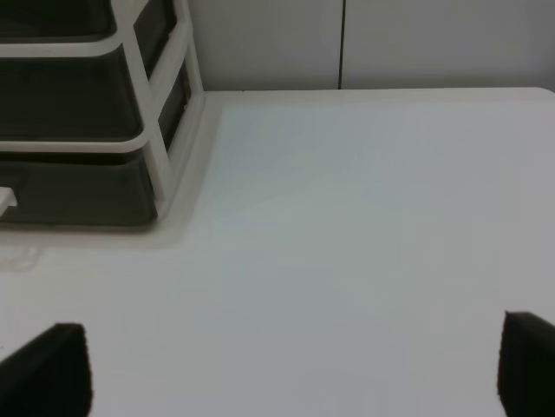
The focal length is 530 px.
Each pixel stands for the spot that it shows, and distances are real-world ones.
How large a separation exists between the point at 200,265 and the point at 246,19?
0.340 meters

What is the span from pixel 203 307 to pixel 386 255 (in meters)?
0.180

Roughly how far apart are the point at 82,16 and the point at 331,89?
1.360 feet

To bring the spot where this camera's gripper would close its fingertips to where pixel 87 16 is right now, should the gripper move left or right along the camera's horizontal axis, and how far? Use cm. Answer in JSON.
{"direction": "left", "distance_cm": 14.1}

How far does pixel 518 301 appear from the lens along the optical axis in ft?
1.552

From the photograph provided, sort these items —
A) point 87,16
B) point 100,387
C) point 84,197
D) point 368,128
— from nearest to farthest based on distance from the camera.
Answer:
point 100,387
point 87,16
point 84,197
point 368,128

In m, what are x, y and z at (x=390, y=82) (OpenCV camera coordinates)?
(0.154, -0.174, 0.733)

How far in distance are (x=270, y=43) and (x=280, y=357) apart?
426mm

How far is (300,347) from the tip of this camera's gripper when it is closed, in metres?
0.335

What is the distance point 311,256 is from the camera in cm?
51.0

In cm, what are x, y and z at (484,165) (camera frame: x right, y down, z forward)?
(23.1, -4.9, 60.1)

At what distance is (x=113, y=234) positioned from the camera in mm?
528

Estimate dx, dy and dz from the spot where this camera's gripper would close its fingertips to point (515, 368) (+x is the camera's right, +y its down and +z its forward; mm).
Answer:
(44, 2, -15)

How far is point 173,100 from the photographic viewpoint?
0.600 metres

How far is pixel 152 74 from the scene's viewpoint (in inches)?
20.51

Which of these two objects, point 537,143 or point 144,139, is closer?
point 144,139

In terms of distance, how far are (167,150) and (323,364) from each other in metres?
0.288

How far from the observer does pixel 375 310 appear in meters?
0.468

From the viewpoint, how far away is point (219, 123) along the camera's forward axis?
0.655 m

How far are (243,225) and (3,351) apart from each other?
23.7 centimetres

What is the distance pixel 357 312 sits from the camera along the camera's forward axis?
0.467 metres

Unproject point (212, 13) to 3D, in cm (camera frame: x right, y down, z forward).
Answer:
(-8.4, -24.6, 66.9)

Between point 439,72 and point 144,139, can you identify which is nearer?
point 144,139

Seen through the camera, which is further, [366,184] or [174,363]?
[366,184]

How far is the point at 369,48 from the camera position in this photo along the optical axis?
2.286ft

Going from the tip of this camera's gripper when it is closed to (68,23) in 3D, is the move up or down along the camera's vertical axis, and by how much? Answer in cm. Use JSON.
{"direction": "up", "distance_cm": 16.5}

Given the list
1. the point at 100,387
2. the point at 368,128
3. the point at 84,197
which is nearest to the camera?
the point at 100,387
